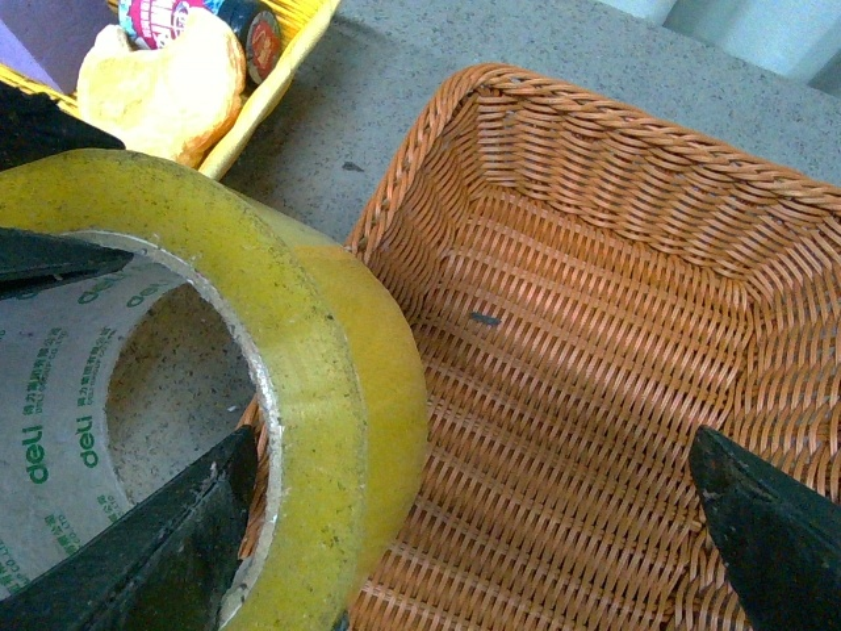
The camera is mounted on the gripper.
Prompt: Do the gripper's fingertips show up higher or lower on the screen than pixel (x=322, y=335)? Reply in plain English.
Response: In the image, the gripper's fingertips appear lower than pixel (x=322, y=335).

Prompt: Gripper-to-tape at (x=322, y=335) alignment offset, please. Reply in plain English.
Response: You'd go 2.5 cm to the left and 2.3 cm up.

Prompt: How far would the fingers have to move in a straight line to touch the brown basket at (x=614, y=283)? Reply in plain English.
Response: The fingertips are 21.3 cm from the brown basket at (x=614, y=283).

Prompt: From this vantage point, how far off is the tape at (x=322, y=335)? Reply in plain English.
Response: 8.9 cm or so.

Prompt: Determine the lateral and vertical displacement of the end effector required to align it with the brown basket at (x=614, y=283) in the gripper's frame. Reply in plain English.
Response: The alignment correction needed for the brown basket at (x=614, y=283) in gripper coordinates is 9.7 cm to the right and 5.5 cm down.

